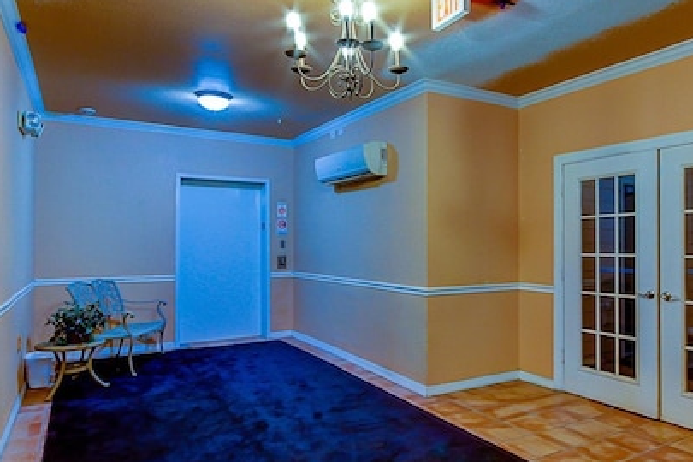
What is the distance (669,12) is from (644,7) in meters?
0.19

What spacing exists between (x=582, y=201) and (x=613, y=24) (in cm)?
149

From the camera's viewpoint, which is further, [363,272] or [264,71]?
[363,272]

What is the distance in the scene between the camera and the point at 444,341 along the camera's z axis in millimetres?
4240

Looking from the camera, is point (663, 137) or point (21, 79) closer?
point (663, 137)

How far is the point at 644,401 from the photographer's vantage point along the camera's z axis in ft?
11.6

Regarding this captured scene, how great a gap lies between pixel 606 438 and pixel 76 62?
4.39m

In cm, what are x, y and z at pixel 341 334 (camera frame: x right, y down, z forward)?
(-3, 108, 552)

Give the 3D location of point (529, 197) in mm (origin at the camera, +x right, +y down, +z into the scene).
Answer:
(1637, -296, 4521)

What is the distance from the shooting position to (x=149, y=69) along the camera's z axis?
4009mm

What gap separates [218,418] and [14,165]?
219 cm

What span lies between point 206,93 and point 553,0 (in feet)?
9.61

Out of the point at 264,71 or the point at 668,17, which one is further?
the point at 264,71

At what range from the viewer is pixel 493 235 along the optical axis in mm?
4497

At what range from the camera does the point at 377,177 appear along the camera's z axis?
4.82m

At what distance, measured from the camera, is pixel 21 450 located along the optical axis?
3382mm

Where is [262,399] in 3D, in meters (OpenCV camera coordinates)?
(-0.64, 1.32, 4.21)

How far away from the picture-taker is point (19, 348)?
4.35m

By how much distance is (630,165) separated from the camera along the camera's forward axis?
362 centimetres

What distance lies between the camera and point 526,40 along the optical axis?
10.6ft

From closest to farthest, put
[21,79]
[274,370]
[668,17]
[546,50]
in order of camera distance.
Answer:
[668,17] < [546,50] < [21,79] < [274,370]

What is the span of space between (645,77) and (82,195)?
5.32m

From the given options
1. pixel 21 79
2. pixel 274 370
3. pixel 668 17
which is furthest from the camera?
pixel 274 370
